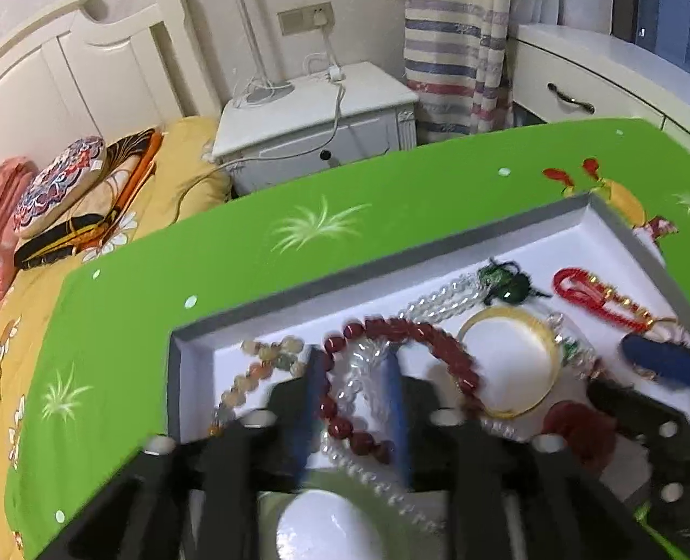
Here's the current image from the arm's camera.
From where the picture was taken, the spot at pixel (96, 126) is about 84.0 cm away.
From the viewpoint of this photo, the spot at pixel (172, 157) is 77.8 cm away.
The camera sees the spot at pixel (279, 210) at a depth of 27.1 cm.
The distance from the camera to the spot at pixel (608, 407) is 10.6 cm.
The straight-line distance between the spot at pixel (96, 126) and the spot at pixel (612, 456) is 138.8 cm.
Between the spot at pixel (612, 456) and the spot at pixel (348, 255), the nearer to the camera turns out to be the spot at pixel (612, 456).
